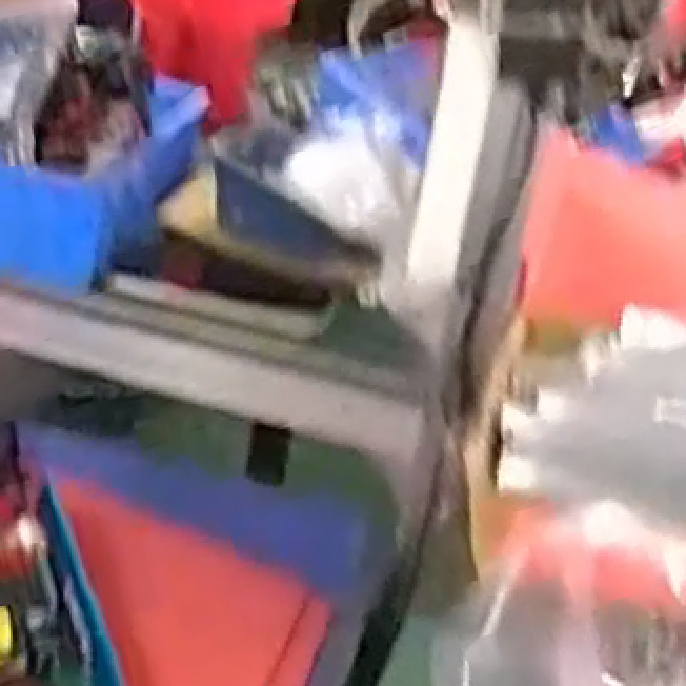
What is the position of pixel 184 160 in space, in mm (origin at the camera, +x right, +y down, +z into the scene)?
(-129, -148, 1071)

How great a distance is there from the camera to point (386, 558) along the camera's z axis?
3.180ft

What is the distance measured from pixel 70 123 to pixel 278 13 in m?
0.39

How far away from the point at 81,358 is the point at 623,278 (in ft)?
1.32

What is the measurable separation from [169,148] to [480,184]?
33.3 cm

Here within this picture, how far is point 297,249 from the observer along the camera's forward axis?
1070 mm

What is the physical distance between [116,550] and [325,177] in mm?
336

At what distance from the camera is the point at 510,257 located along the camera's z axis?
82.9 cm

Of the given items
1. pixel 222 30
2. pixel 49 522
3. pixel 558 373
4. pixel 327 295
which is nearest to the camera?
pixel 558 373

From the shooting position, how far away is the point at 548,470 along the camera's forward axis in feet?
2.30

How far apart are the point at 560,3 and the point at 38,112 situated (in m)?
0.42

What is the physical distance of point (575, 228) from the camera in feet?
3.22

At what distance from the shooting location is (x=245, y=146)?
1.06 metres

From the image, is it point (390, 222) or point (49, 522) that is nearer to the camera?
point (49, 522)

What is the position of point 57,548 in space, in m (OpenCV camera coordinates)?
(-0.190, 0.137, 0.879)

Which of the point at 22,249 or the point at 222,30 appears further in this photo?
the point at 222,30

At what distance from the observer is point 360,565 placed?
38.01 inches

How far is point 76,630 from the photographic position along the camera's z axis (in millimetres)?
822

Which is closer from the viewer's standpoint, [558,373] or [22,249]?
[558,373]

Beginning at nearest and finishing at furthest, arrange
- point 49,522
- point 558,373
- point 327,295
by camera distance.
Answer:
point 558,373, point 49,522, point 327,295

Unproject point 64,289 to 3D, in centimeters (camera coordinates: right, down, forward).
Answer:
(-20.2, -3.9, 95.3)

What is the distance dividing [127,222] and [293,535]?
0.27 metres

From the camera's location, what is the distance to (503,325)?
83.8 cm
